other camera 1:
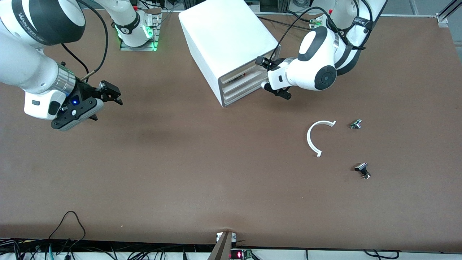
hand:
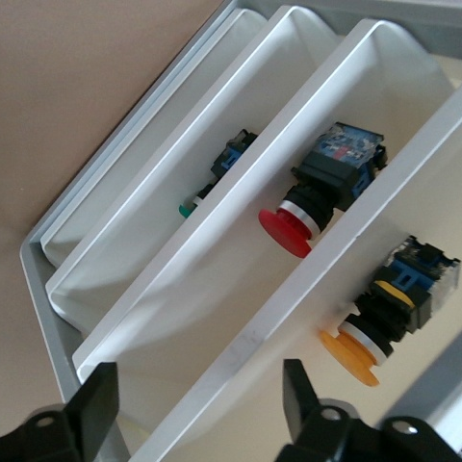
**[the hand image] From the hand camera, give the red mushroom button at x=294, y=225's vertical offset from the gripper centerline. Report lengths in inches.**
2.5 in up

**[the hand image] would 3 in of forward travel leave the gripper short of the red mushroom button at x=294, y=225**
No

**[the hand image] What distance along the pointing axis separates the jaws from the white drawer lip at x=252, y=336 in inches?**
~0.2 in

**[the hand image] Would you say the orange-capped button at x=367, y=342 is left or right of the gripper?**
Right

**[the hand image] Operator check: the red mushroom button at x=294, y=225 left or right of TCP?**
Right

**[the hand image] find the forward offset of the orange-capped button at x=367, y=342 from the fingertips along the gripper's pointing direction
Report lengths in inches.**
~1.2 in

